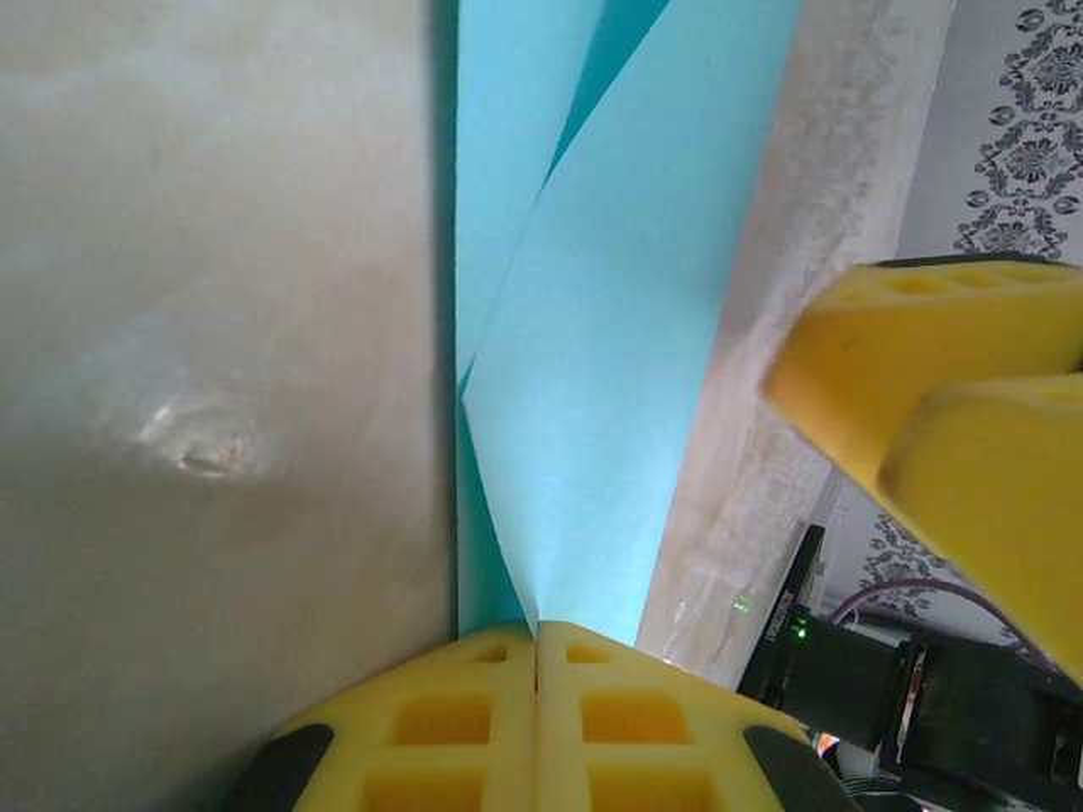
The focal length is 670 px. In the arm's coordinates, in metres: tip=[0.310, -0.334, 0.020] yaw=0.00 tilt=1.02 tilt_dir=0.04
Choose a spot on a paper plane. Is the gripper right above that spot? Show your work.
Paper plane: pixel (608, 339)
Going straight down, the gripper lands at: (492, 634)
Gap right in the picture ≈ 0.027 m
Gap up in the picture ≈ 0.038 m
Picture right, in the arm's axes = (cos(yaw), sin(yaw)) = (cos(0.00), sin(0.00)) = (1.000, 0.000)
Picture up, in the arm's axes = (-sin(yaw), cos(yaw)) = (0.000, 1.000)
Move = gap right · picture right + gap up · picture up = 0.027 · (1.000, 0.000) + 0.038 · (0.000, 1.000) = (0.027, 0.038) m
Goal = tip + move = (0.310, -0.334) + (0.027, 0.038) = (0.337, -0.296) m
Distance to move = √(0.027² + 0.038²) = 0.047 m
Lined up (within 0.02 m)? 0.047 ≥ 0.02, so no
